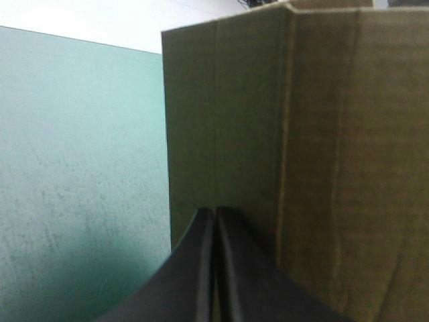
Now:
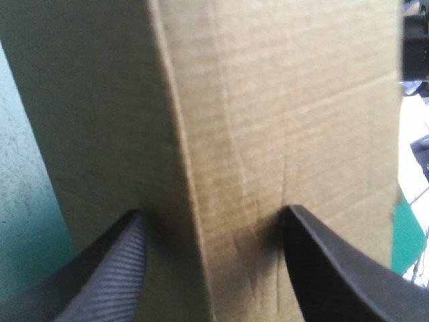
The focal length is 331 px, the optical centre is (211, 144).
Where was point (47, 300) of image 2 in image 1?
on the gripper
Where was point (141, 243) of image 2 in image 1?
on the gripper
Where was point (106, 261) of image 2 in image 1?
on the gripper
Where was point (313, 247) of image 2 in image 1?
on the gripper
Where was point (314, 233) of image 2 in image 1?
on the gripper
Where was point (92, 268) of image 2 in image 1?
on the gripper
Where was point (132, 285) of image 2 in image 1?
on the gripper
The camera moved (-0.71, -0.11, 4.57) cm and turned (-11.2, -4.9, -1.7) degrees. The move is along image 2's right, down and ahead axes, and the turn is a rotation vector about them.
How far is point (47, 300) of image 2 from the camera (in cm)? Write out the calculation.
In image 1: it moves with the camera, so can't triangulate
Depth by eye ≈ 6.6 cm
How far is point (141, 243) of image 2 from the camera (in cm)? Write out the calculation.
In image 1: it moves with the camera, so can't triangulate
Depth by eye ≈ 10.9 cm
